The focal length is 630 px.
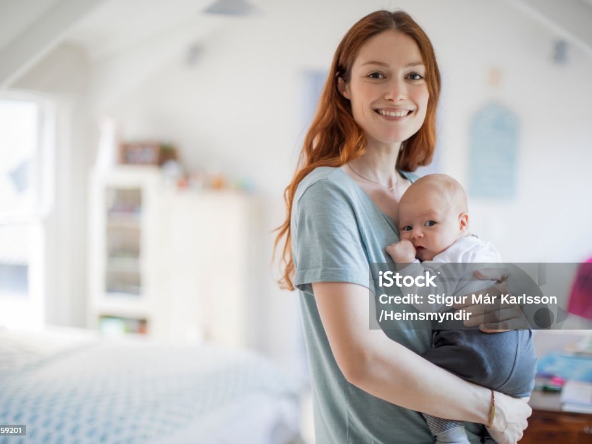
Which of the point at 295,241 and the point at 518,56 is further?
the point at 518,56

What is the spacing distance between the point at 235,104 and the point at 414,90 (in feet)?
9.98

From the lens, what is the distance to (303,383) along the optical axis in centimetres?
395

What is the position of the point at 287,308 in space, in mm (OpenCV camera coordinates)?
(-53, 543, 3950)

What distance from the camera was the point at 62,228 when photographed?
3851 millimetres

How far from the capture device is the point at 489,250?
3.70 ft

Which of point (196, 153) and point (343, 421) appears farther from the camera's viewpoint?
point (196, 153)

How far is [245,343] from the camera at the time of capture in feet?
12.6

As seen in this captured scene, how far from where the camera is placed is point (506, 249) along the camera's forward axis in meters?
3.30

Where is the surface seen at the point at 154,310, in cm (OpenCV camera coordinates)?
(-87, 54, 388)

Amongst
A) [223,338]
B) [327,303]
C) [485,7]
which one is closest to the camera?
[327,303]

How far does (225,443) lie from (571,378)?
3.85ft

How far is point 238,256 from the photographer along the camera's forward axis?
374cm

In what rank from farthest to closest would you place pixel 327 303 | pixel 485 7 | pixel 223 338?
pixel 223 338 > pixel 485 7 > pixel 327 303

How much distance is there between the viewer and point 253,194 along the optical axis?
3.95 m

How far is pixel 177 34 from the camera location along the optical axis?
12.3 ft

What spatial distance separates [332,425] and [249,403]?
131 cm

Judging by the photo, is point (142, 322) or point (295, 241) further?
point (142, 322)

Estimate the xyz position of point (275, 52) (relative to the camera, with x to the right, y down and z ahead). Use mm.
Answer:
(-123, -1035, 3850)

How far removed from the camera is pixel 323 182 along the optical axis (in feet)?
3.23

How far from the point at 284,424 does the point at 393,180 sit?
1583mm

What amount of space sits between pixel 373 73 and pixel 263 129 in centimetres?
291

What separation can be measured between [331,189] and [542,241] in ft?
8.29
